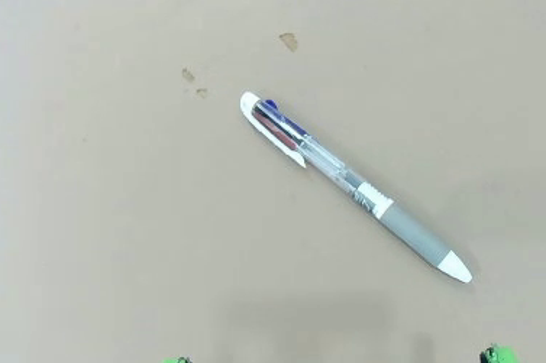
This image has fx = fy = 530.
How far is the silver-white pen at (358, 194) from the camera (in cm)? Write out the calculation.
Real size ≈ 14.2 cm
Opposite edges: (241, 97), (465, 282)
Size in pixels = √((465 - 241)² + (282 - 97)²) = 291 px
Distance from the camera = focal length × real size / size in pixels = 530 × 14.2 / 291 = 25.9 cm
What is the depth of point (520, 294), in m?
0.23
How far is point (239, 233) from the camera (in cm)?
25.6
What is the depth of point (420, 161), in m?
0.25
